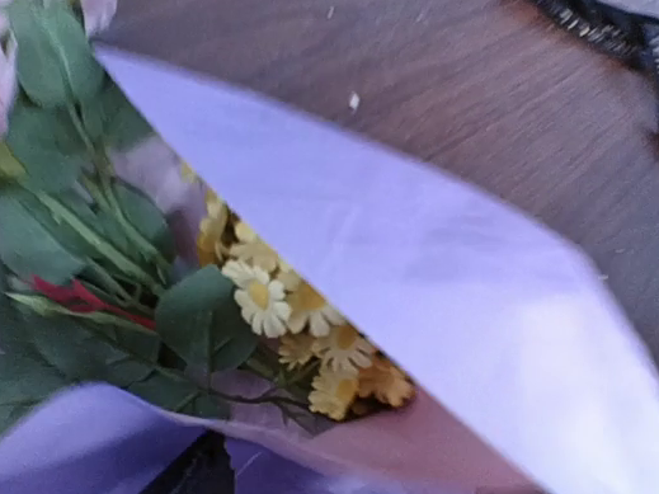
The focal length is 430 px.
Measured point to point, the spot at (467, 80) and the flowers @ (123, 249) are 17.6 cm apart.
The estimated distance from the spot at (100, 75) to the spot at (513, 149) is 18.9 cm.
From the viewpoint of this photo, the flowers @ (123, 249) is 13.2 cm away.
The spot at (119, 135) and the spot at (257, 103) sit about 5.8 cm from each other.
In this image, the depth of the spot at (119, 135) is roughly 14.2 cm.
